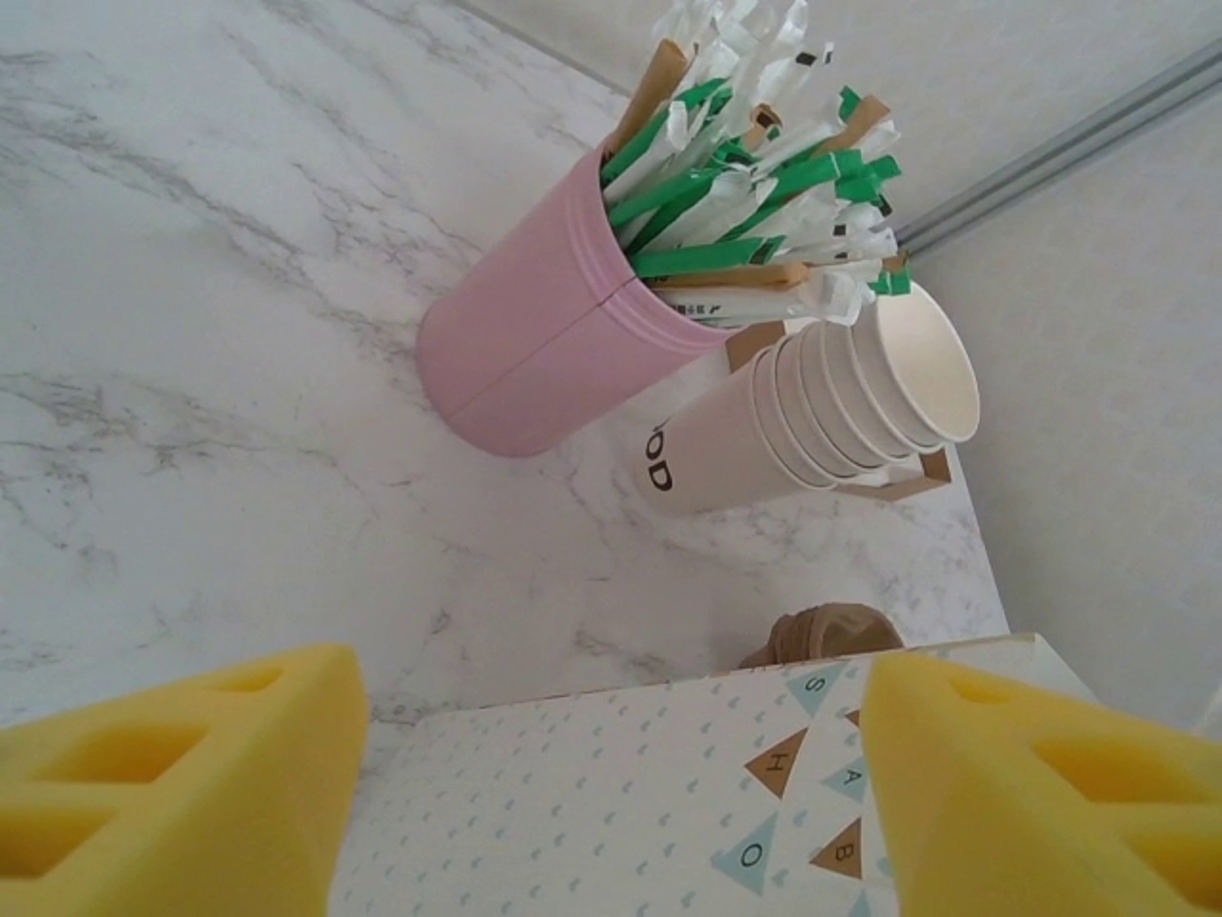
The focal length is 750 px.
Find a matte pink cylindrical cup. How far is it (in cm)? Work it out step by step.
Location: (548, 335)
Endpoints: (494, 249), (611, 406)
Size in the image = √((611 − 494)² + (406 − 249)²) = 196 px
Physical size ≈ 9.3 cm
Depth = focal length × physical size / size in the image = 750 × 9.3 / 196 = 35.6 cm
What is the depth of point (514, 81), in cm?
53.4
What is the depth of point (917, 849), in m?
0.080
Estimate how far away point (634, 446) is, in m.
0.487
